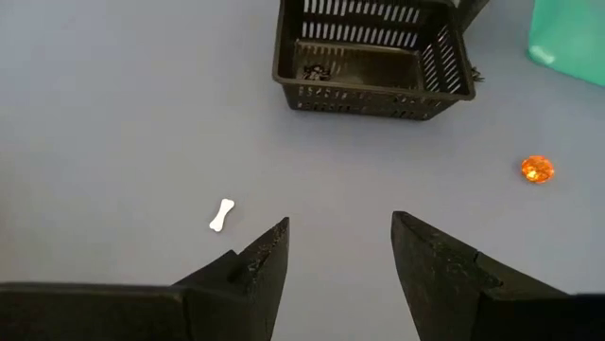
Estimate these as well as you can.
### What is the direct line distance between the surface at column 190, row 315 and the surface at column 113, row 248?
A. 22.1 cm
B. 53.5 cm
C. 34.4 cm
A

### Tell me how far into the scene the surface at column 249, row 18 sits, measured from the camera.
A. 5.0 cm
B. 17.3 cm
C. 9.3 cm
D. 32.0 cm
D

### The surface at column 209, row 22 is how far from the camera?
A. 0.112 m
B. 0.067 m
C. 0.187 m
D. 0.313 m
D

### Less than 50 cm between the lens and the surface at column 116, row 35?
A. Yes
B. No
A

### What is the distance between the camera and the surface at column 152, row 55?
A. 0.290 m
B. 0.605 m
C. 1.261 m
A

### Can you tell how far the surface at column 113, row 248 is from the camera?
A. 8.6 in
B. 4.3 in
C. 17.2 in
A

